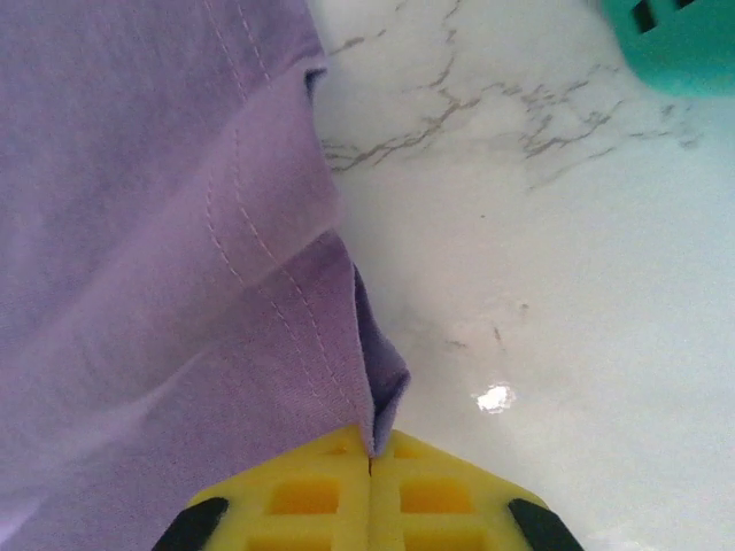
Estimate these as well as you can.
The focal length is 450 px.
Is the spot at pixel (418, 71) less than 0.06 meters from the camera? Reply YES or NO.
NO.
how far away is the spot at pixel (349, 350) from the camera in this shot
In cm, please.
It's 10.9 centimeters away.
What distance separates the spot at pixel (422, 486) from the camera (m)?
About 0.071 meters from the camera.
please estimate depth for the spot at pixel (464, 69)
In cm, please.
Roughly 10.7 centimeters from the viewpoint.
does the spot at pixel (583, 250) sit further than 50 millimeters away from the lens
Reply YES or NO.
YES.
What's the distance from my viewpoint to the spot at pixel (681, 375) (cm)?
Roughly 12.0 centimeters.
